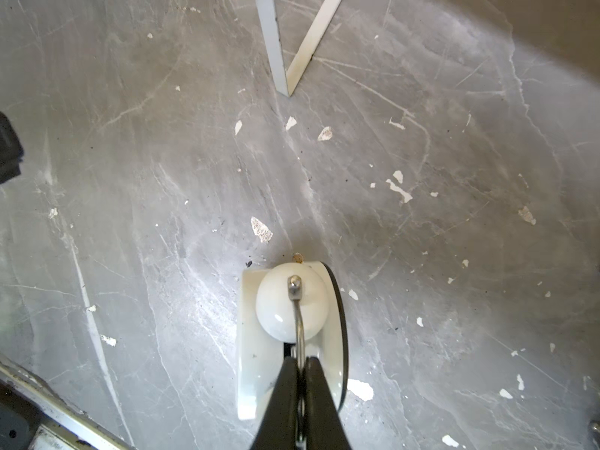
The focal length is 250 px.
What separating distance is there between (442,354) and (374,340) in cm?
5.2

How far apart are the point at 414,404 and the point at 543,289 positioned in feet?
0.42

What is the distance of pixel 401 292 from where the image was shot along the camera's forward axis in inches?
7.85

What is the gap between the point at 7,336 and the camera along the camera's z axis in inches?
8.01

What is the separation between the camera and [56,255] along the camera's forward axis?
0.21 m

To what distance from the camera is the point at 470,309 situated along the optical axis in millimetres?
198

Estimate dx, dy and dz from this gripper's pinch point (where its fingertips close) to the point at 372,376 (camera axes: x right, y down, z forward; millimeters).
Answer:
(57, 59, 102)

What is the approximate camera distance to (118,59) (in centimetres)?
21.2

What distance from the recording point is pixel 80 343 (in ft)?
0.66

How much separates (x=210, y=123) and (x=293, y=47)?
0.297ft

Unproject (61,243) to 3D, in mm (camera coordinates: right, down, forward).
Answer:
(-198, 14, 206)

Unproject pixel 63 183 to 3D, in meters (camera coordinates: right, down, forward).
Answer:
(-0.198, -0.032, 0.208)

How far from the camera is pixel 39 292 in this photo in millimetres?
205

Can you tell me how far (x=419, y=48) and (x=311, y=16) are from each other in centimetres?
9.2

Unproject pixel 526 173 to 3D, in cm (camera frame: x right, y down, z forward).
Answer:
(17.8, -3.8, 20.2)

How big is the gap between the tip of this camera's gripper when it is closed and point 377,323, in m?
0.12

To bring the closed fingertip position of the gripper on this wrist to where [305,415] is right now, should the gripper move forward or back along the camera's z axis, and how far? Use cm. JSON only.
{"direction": "back", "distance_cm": 2.9}

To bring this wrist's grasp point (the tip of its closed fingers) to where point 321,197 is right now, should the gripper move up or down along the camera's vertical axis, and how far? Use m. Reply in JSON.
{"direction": "up", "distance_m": 0.072}

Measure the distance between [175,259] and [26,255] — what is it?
0.416ft

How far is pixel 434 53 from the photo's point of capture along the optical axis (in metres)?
0.21

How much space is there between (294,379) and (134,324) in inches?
7.21

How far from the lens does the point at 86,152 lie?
8.24 inches
